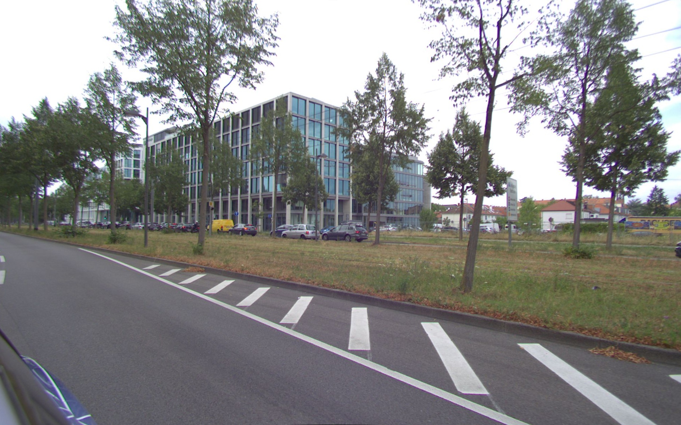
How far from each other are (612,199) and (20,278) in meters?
30.0

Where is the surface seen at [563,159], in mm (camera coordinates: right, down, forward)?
(16492, -3675, 25575)

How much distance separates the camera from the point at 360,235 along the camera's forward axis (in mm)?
29071

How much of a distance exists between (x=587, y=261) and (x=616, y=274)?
490 cm

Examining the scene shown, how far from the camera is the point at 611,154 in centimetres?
2261

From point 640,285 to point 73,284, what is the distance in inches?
488

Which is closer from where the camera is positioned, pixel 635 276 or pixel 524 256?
pixel 635 276

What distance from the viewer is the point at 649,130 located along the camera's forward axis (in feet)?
73.3

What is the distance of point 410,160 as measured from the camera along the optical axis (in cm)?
2043

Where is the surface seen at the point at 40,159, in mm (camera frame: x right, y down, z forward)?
(-22020, -3792, 26484)

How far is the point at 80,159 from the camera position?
2487cm

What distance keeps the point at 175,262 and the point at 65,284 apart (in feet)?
10.5

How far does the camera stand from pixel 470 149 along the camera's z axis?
2945cm

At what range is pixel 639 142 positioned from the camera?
2157cm

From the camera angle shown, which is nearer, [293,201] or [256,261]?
[256,261]

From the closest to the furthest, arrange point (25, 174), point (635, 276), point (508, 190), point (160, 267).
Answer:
1. point (635, 276)
2. point (160, 267)
3. point (508, 190)
4. point (25, 174)

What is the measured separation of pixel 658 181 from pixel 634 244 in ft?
30.7

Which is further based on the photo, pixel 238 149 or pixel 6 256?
pixel 238 149

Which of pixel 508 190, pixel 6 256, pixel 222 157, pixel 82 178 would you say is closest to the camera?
pixel 6 256

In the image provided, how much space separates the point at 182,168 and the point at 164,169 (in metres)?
2.59

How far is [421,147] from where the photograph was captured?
2144 centimetres

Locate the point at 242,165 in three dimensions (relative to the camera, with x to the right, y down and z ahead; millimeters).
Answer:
(-8871, -4272, 33998)

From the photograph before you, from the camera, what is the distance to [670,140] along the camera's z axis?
22.0 meters
